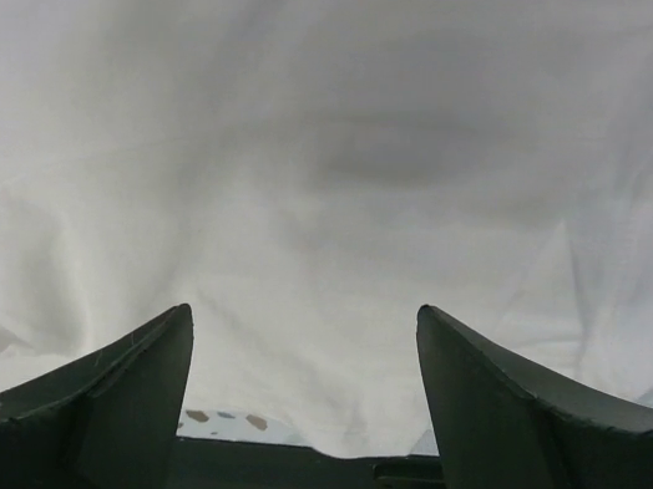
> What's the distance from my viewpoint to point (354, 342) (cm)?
23.8 centimetres
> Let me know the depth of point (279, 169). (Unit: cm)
17.1 centimetres
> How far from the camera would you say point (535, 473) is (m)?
0.072 metres
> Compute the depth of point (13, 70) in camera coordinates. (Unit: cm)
15.4 centimetres
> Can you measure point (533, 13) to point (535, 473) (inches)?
4.4 inches
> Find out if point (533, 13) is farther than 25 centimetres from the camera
no
